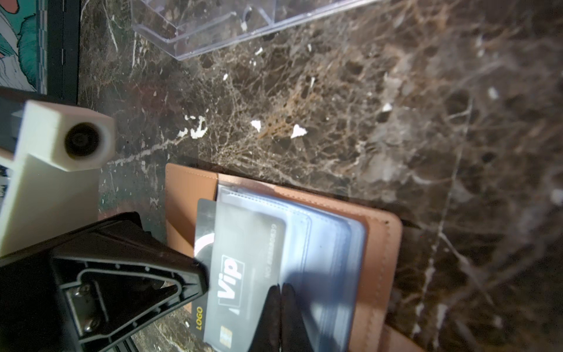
How far away from the viewer does the open card holder at (381,252) sit?
7.3 centimeters
Which is the more faraway one, point (322,138) or point (126,76)?
Point (126,76)
Estimate depth: point (214,286).
11.5 centimeters
Which is farther out, point (382,42) or point (193,276)?
Point (193,276)
Estimate the distance that separates point (465,117) and the open card holder at (381,252).
5.0 centimeters
